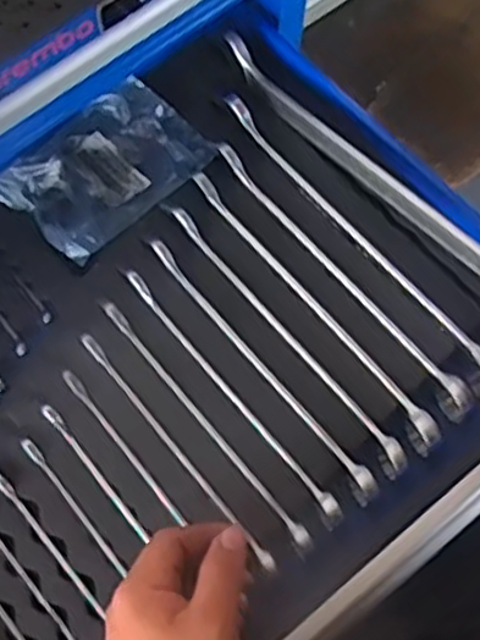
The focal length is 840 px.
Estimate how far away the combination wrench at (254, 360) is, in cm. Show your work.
Opposite edges: (154, 240), (374, 492)
Actual size across the view ≈ 22.3 cm
Apparent size = sqrt((374 - 154)^2 + (492 - 240)^2) = 335 px
Depth = focal length * actual size / apparent size = 840 * 22.3 / 335 = 55.9 cm
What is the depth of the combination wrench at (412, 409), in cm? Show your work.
Opposite edges: (199, 174), (436, 440)
Actual size across the view ≈ 24.2 cm
Apparent size = sqrt((436 - 199)^2 + (440 - 174)^2) = 356 px
Depth = focal length * actual size / apparent size = 840 * 24.2 / 356 = 57.1 cm
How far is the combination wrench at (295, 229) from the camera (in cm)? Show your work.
Opposite edges: (228, 144), (465, 413)
Actual size across the view ≈ 24.6 cm
Apparent size = sqrt((465 - 228)^2 + (413 - 144)^2) = 359 px
Depth = focal length * actual size / apparent size = 840 * 24.6 / 359 = 57.6 cm
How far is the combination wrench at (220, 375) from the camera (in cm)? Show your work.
Opposite edges: (127, 269), (340, 510)
Actual size across the view ≈ 21.3 cm
Apparent size = sqrt((340 - 127)^2 + (510 - 269)^2) = 322 px
Depth = focal length * actual size / apparent size = 840 * 21.3 / 322 = 55.6 cm
